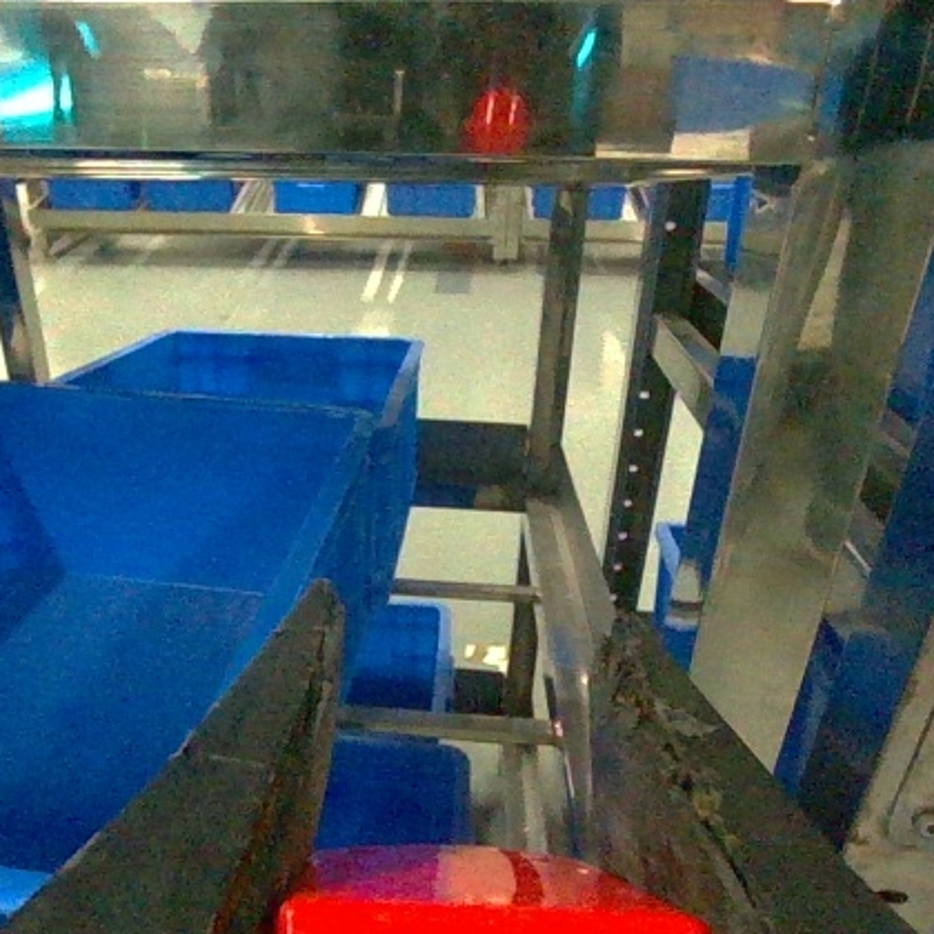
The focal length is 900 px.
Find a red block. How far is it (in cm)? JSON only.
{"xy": [412, 903], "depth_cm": 6.6}
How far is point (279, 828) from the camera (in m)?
0.071
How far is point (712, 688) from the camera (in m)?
0.303
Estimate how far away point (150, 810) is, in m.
0.067
